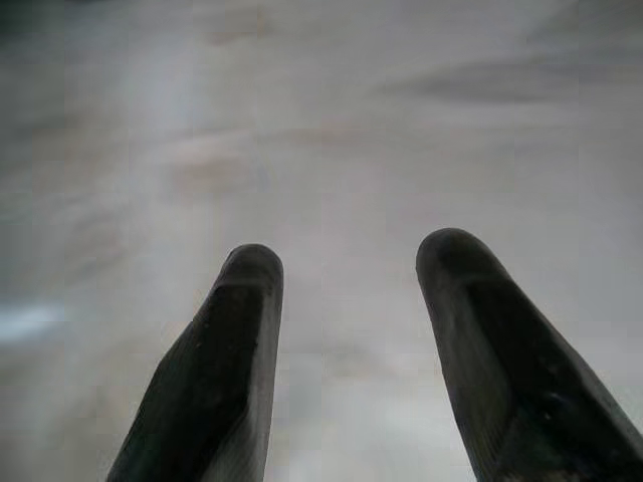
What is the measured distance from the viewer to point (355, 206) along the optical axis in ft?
2.795

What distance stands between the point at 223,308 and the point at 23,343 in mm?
973

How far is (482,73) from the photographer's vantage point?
0.854 metres

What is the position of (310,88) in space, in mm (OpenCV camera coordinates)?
(-28, -345, 921)

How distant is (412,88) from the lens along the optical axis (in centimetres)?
90.9

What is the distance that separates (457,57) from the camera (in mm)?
875

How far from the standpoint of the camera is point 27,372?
0.815 m

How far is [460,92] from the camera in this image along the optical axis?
86.7cm

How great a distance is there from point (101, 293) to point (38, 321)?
0.437 feet

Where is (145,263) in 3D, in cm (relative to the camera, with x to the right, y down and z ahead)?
(-37.3, 4.9, 84.9)

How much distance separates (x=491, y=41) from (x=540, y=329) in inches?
37.77

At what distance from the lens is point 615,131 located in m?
0.792

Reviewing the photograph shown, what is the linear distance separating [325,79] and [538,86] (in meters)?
0.451

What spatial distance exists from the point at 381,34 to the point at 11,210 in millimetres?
889

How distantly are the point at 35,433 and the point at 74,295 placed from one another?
281mm

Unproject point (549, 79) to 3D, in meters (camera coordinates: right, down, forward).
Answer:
(0.460, -0.328, 0.820)

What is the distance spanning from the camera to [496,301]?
0.068m

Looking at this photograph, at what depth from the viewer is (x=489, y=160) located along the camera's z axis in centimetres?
83.7
